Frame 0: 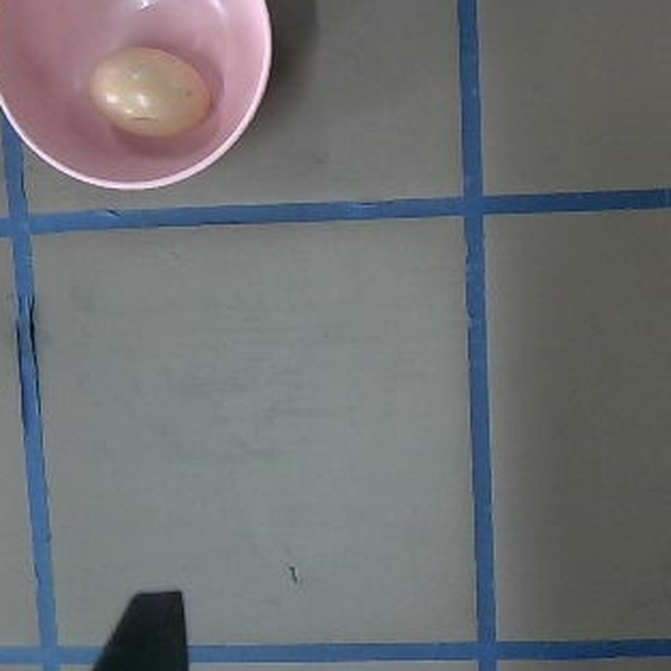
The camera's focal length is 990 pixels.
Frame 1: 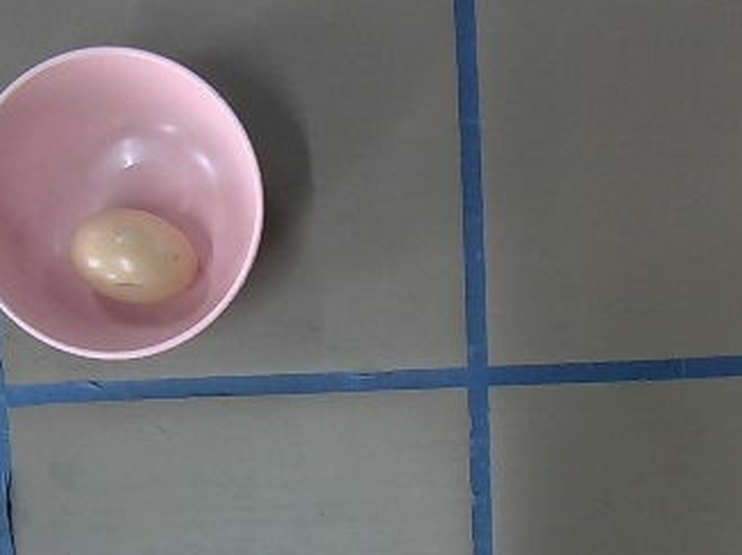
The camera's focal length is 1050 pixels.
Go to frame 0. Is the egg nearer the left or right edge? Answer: Left
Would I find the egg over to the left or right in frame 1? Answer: Left
